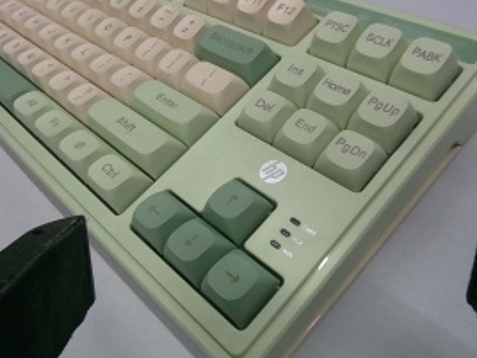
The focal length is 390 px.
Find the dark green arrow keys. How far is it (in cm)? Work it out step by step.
Location: (210, 237)
Edges: (182, 277), (259, 195)
Span in the image = sqrt((259 - 182)**2 + (277 - 195)**2) = 112 px
Real span ~ 3.6 cm
Depth = focal length * real span / span in the image = 390 * 3.6 / 112 = 12.5 cm
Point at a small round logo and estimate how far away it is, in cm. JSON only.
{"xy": [273, 171], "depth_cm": 13.4}
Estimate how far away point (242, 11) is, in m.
0.178
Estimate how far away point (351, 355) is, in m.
0.122
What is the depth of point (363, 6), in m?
0.173
